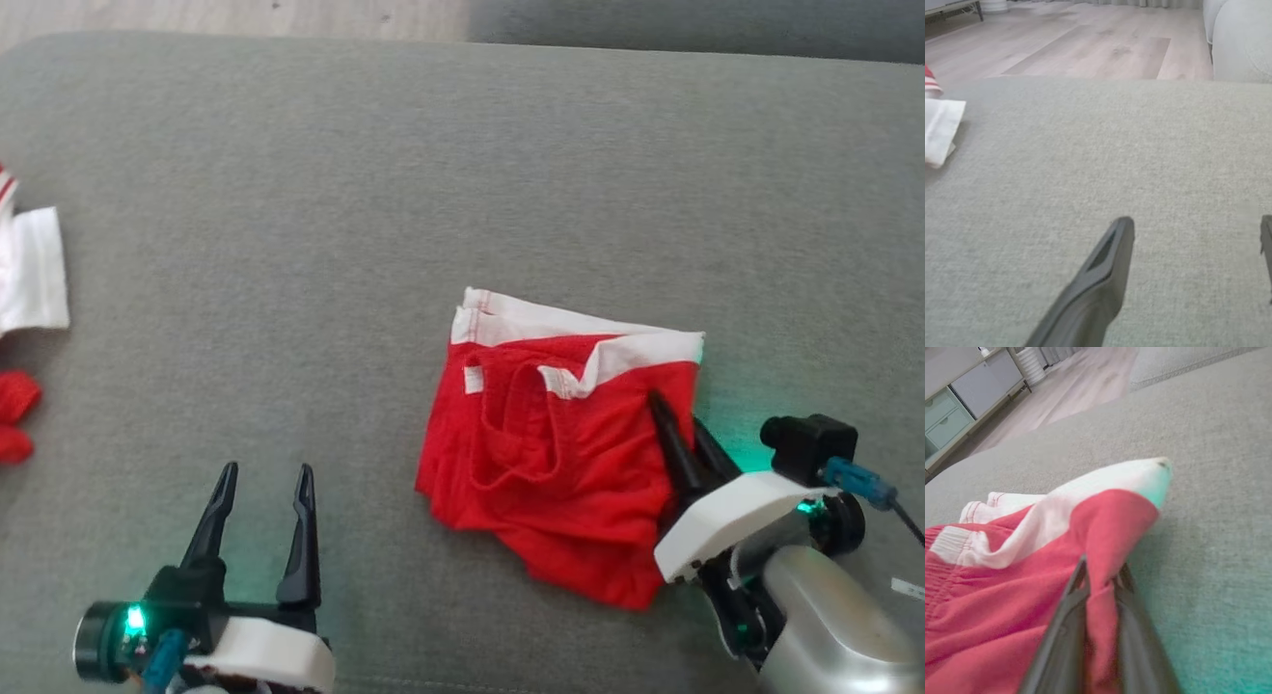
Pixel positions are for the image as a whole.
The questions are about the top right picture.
Depth reading at point (x=1254, y=331)?
12.3 cm

how far away is point (x=984, y=25) from point (x=990, y=146)
269.5 cm

How much distance separates the camera from point (x=1176, y=195)?
19.8 cm

